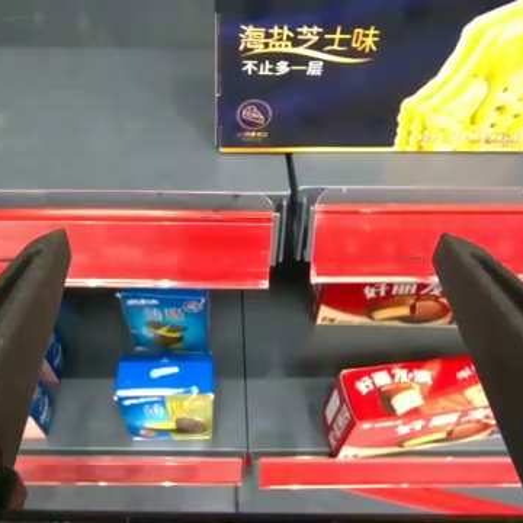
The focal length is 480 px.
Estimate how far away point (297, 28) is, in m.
0.200
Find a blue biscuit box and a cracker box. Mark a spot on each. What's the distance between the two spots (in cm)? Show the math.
Blue biscuit box: at (163, 387), depth ≈ 47.0 cm
Cracker box: at (355, 74), depth ≈ 21.6 cm
Offset across the image ≈ 24.2 cm
Depth offset = 47.0 - 21.6 = 25.4 cm
Distance = √(offset across the image² + depth offset²) = √(24.2² + 25.4²) = 35.1 cm
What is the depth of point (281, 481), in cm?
56.2
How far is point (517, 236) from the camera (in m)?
0.236
